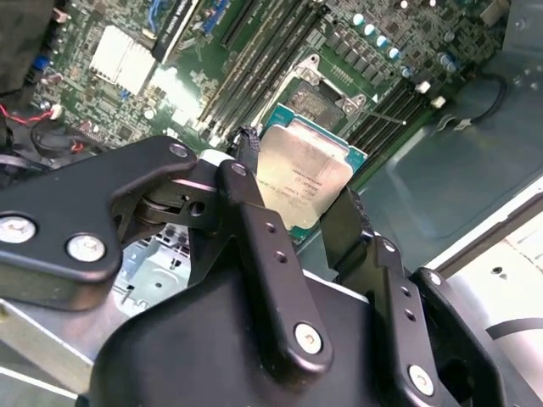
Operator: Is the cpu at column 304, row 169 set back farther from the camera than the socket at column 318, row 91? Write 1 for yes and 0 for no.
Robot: 0
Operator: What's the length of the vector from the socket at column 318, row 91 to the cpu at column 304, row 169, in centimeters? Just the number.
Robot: 17.6
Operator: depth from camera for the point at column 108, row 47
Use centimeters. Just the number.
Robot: 27.8
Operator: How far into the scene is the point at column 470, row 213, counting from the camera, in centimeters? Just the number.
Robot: 21.6
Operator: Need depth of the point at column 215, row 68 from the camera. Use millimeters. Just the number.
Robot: 294
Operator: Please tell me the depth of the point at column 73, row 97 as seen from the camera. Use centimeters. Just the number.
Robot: 31.0
